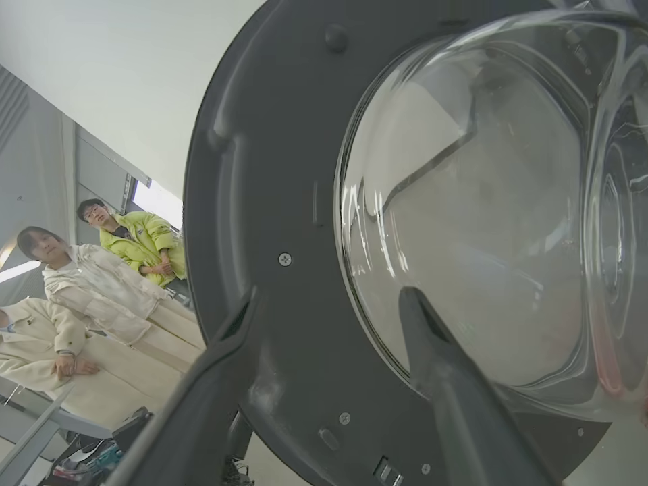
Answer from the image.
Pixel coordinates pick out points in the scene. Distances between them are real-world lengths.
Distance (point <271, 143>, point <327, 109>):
3.9 cm
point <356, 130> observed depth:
19.3 cm
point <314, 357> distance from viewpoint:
18.2 cm
